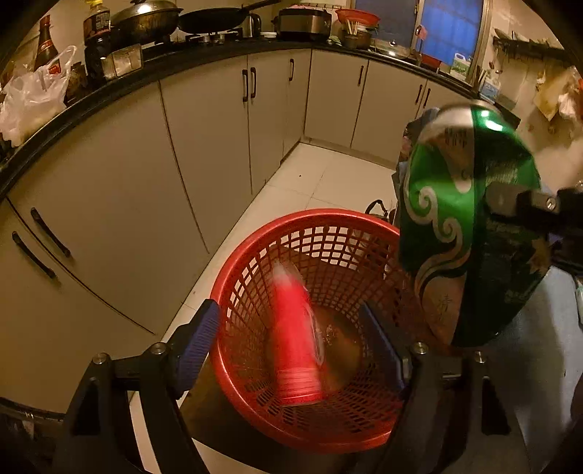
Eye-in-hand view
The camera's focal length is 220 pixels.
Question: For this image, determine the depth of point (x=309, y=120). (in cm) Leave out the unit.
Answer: 138

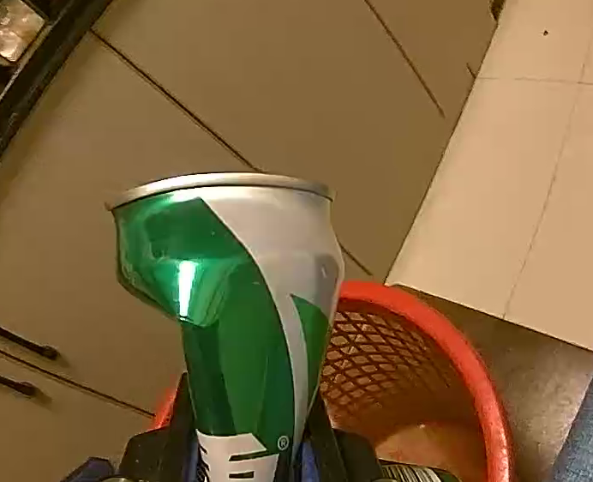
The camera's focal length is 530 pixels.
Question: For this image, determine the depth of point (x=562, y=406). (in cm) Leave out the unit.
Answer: 31

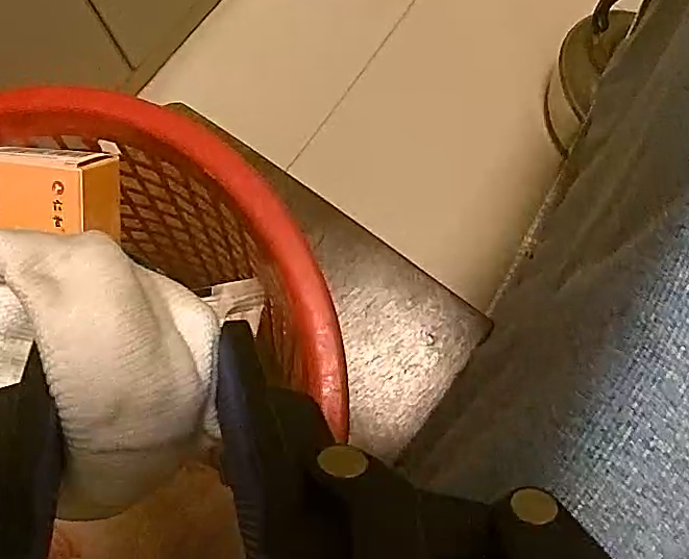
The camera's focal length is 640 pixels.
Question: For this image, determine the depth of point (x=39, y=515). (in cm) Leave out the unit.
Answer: 7

